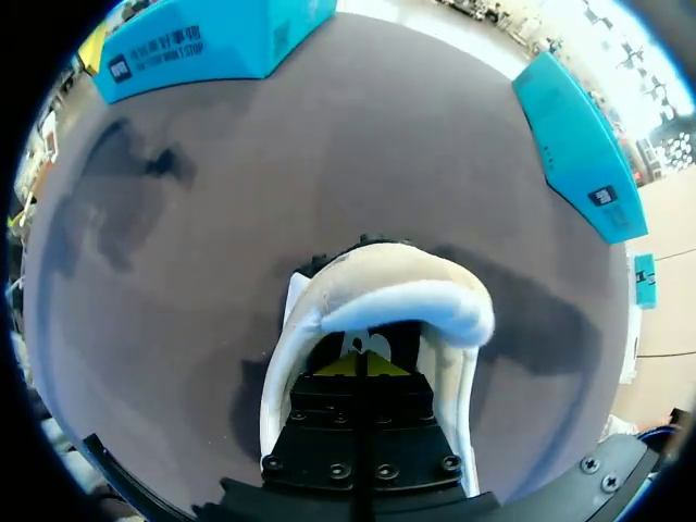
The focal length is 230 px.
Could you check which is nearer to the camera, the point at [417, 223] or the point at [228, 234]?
The point at [228, 234]
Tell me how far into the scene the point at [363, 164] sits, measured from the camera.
181 millimetres
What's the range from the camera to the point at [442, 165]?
201 millimetres
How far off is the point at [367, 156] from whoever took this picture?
183 millimetres
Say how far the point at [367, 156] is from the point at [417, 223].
73 millimetres
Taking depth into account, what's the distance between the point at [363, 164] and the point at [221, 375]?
204 millimetres
